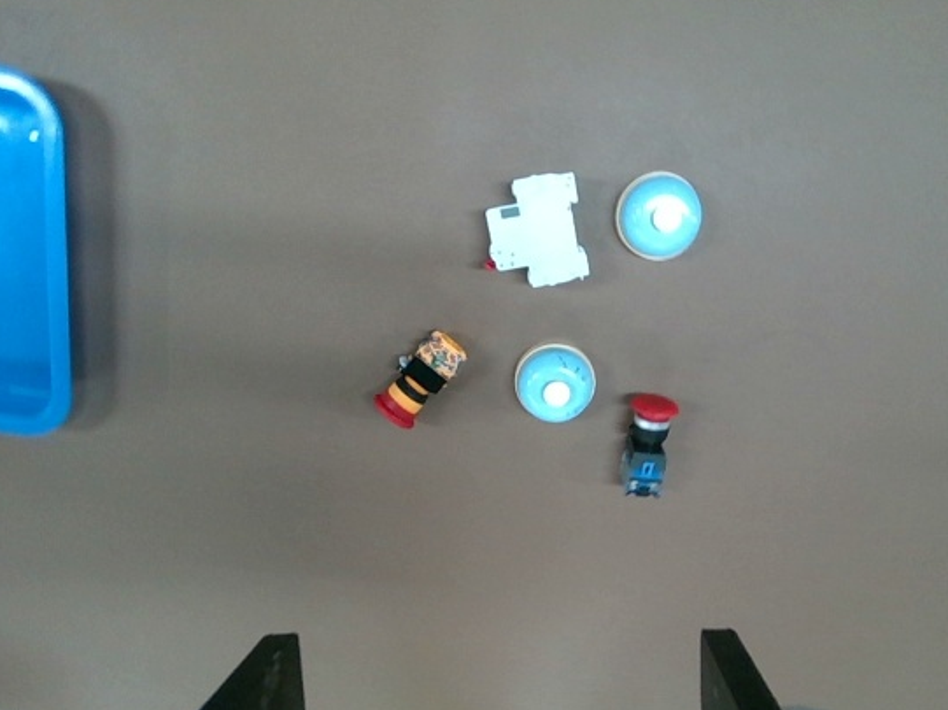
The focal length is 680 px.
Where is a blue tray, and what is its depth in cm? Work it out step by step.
Pixel: (25, 293)
Endpoints: (26, 78), (26, 433)
Apparent size = 433 - 78 = 355 px
True size ≈ 25.7 cm
Depth = focal length * true size / apparent size = 680 * 25.7 / 355 = 49.2 cm
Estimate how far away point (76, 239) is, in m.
0.51
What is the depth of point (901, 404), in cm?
56.4
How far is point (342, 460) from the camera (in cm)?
56.8
